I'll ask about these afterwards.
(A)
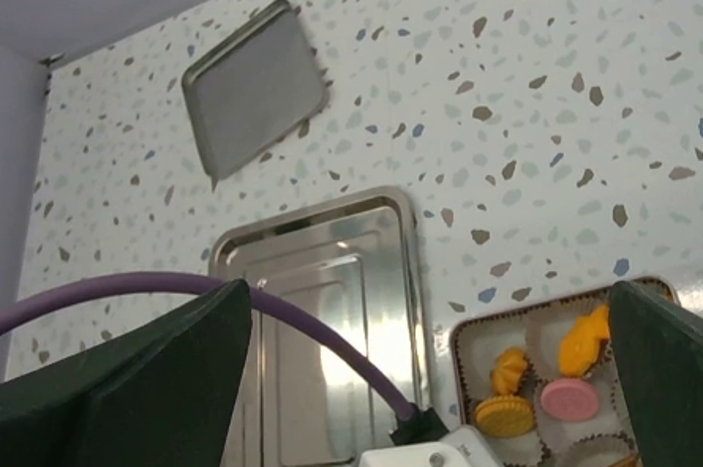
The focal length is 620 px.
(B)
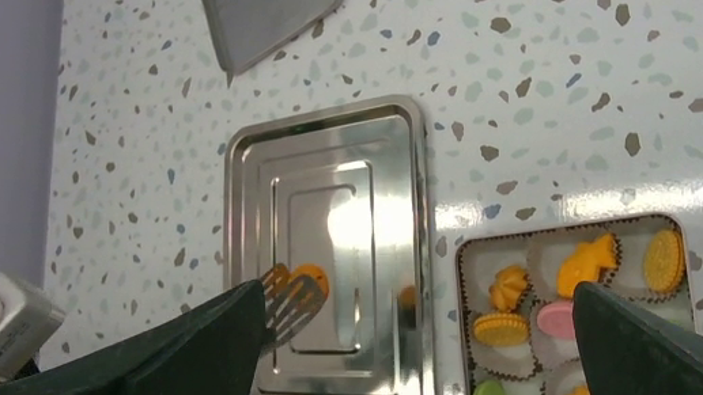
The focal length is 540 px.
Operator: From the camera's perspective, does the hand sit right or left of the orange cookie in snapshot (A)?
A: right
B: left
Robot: B
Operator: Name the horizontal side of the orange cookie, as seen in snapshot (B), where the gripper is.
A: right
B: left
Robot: B
